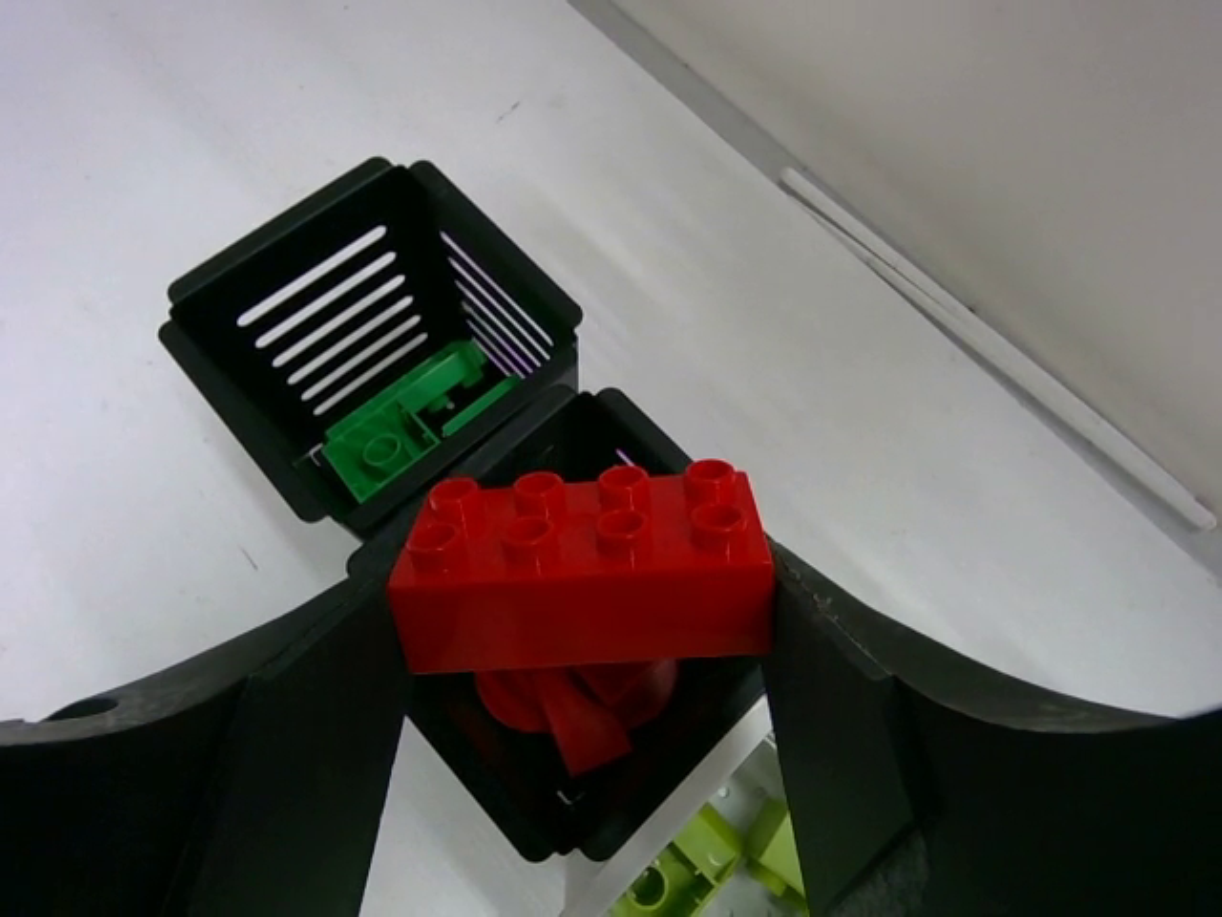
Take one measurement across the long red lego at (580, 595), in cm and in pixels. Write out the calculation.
True size ~ 3.3 cm
Edges: (574, 484), (585, 663)
Apparent size = sqrt((585 - 574)**2 + (663 - 484)**2) = 179 px
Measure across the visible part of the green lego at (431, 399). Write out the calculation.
True size ~ 6.7 cm
Edges: (337, 472), (485, 358)
Apparent size = sqrt((485 - 337)**2 + (472 - 358)**2) = 187 px
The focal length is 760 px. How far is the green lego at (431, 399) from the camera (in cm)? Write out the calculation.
Depth = focal length * true size / apparent size = 760 * 6.7 / 187 = 27.2 cm
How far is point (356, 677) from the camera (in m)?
0.111
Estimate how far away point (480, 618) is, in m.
0.125
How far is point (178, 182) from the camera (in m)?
0.331
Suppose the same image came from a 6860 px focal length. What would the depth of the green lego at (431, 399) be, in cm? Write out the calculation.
Depth = focal length * true size / apparent size = 6860 * 6.7 / 187 = 245.8 cm
